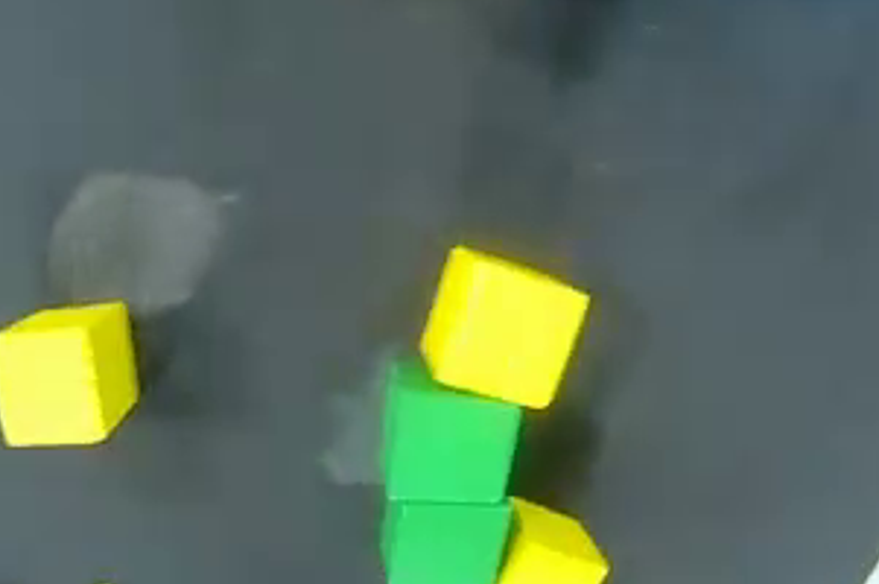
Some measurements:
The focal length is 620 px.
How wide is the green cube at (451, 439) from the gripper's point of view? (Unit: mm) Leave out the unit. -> 32
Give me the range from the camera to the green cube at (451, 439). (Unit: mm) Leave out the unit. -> 145
